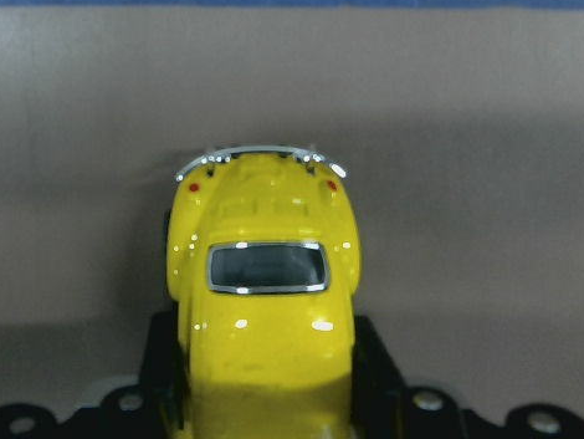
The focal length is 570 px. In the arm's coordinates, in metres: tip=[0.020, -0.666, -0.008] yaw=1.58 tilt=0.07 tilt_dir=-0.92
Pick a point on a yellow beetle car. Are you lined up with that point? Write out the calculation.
Yellow beetle car: pixel (265, 245)
Where the gripper would land: (258, 341)
Error right in the picture ~ 0.001 m
Error up in the picture ~ 0.039 m
Picture right, in the arm's axes = (cos(yaw), sin(yaw)) = (cos(1.58), sin(1.58)) = (-0.009, 1.000)
Picture up, in the arm's axes = (-sin(yaw), cos(yaw)) = (-1.000, -0.009)
Move = error right * picture right + error up * picture up = 0.001 * (-0.009, 1.000) + 0.039 * (-1.000, -0.009) = (-0.039, 0.001) m
Goal = tip + move = (0.020, -0.666) + (-0.039, 0.001) = (-0.019, -0.665) m
Length of the move = sqrt((-0.039)**2 + 0.001**2) = 0.039 m
Lined up (within 0.02 m)? 0.039 >= 0.02, so no
